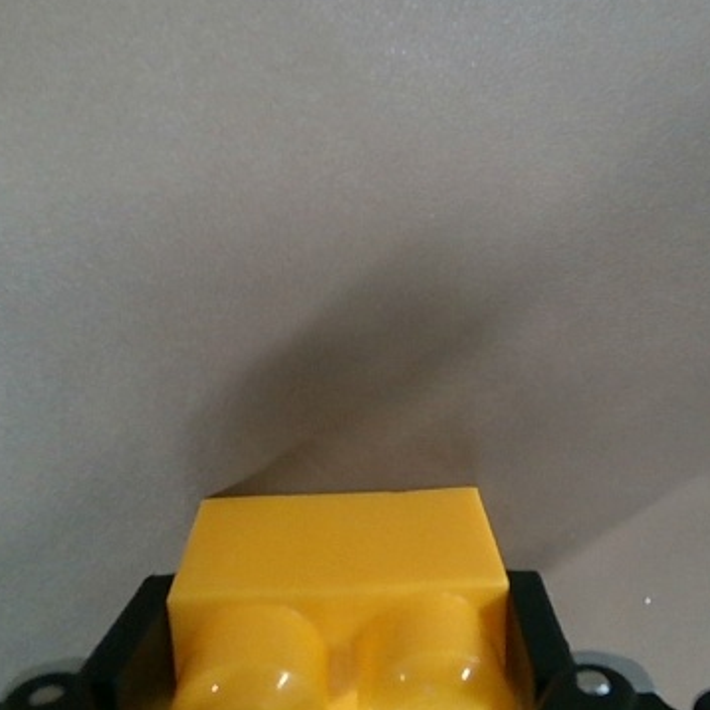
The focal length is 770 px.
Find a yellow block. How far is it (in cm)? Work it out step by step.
Pixel: (350, 609)
Opposite edges: (175, 646), (504, 633)
Size in pixels = sqrt((504 - 175)^2 + (646 - 633)^2) = 329 px
True size ≈ 6.0 cm
Distance from the camera = focal length * true size / size in pixels = 770 * 6.0 / 329 = 14.0 cm
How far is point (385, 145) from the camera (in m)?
0.15
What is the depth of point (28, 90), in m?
0.15
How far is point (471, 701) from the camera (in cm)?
12.8
